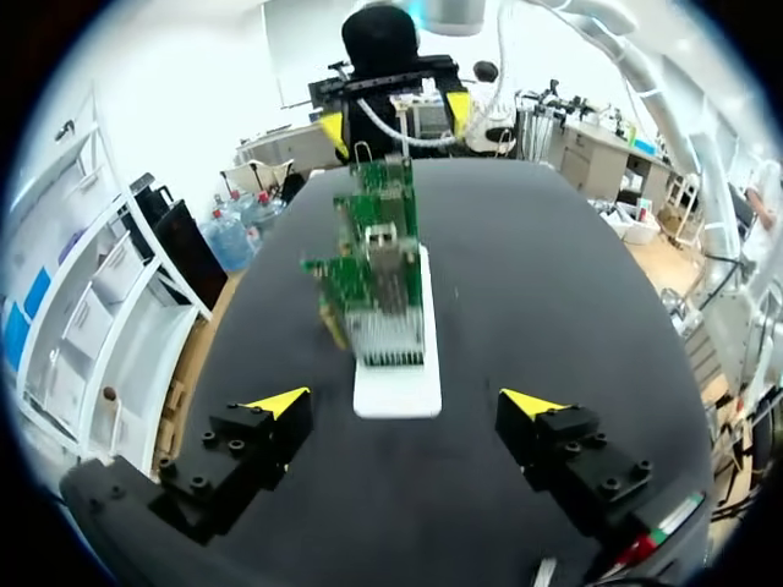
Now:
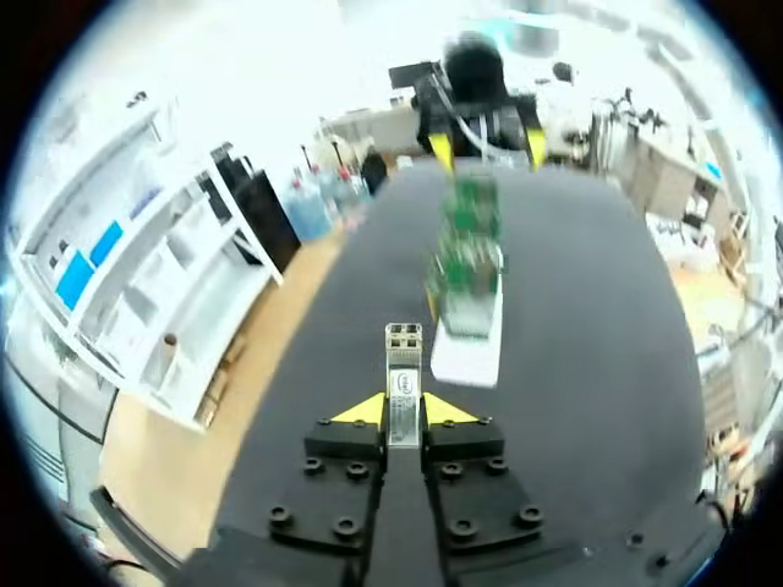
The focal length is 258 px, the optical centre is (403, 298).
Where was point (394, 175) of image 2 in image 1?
[305, 185]
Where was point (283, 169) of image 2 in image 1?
[204, 199]
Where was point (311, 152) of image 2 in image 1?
[231, 177]
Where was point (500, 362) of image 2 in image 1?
[443, 385]
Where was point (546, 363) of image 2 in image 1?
[502, 378]
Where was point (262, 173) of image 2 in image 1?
[181, 203]
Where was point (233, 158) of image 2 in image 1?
[153, 189]
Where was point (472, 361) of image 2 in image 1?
[405, 391]
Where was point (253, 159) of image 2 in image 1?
[173, 189]
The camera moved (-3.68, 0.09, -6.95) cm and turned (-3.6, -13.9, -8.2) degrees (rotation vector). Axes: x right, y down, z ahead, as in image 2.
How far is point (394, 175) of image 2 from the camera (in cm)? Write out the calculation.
In image 1: (305, 185)
Lens distortion: too large to triangulate
Depth by eye ≈ 68.8 cm
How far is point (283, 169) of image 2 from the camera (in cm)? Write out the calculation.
In image 1: (204, 199)
Lens distortion: too large to triangulate
Depth by eye ≈ 192.7 cm
